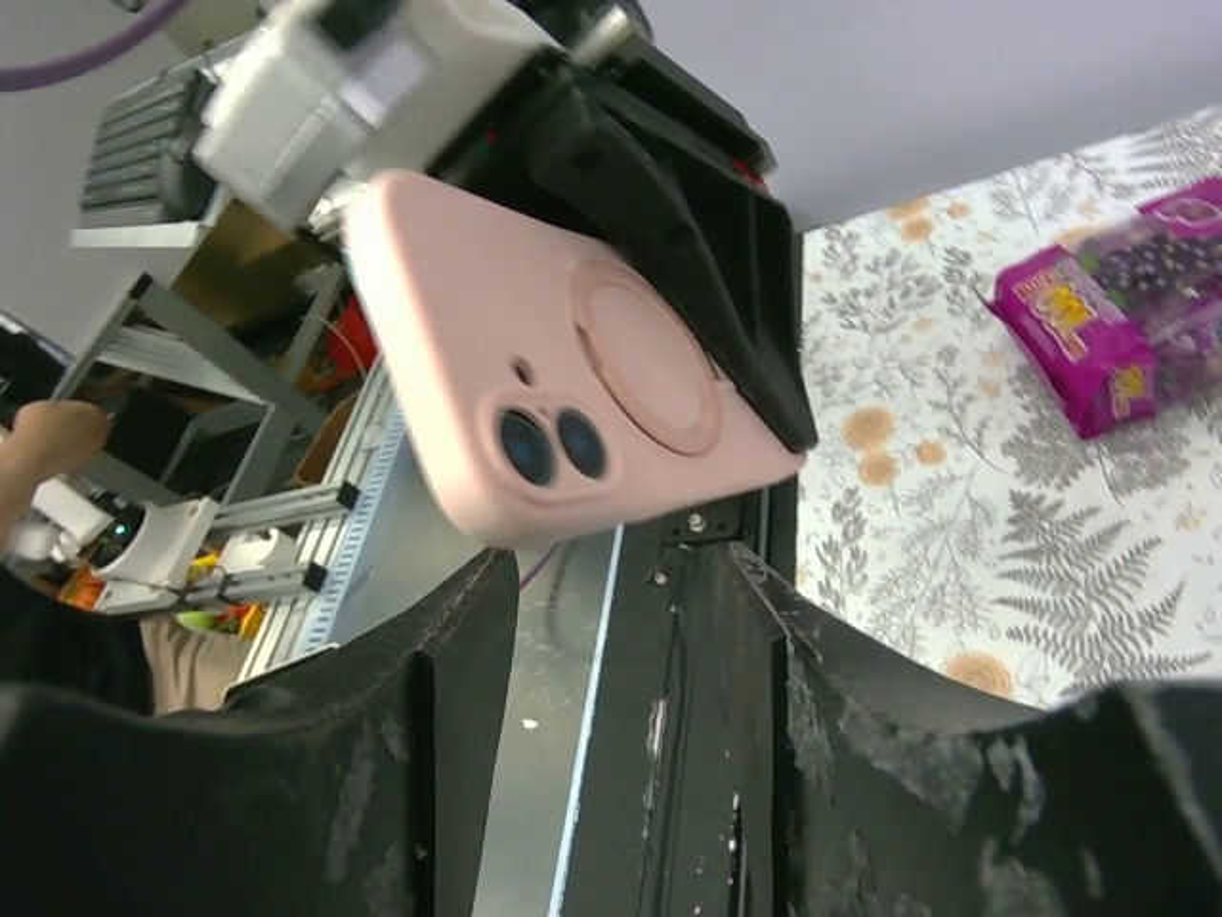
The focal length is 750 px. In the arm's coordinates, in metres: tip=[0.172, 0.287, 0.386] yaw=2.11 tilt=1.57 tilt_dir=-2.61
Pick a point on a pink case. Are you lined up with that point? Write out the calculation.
Pink case: at (499, 310)
Where the gripper would land if lowered straight down: (609, 564)
Error right in the picture ~ -0.002 m
Error up in the picture ~ 0.034 m
Picture right, in the arm's axes = (cos(yaw), sin(yaw)) = (cos(2.11), sin(2.11)) = (-0.513, 0.858)
Picture up, in the arm's axes = (-sin(yaw), cos(yaw)) = (-0.858, -0.513)
Move = error right * picture right + error up * picture up = -0.002 * (-0.513, 0.858) + 0.034 * (-0.858, -0.513) = (-0.028, -0.019) m
Target = tip + move = (0.172, 0.287) + (-0.028, -0.019) = (0.144, 0.268) m
Distance to move = sqrt((-0.028)**2 + (-0.019)**2) = 0.034 m
Lined up (within 0.02 m)? 0.034 >= 0.02, so no
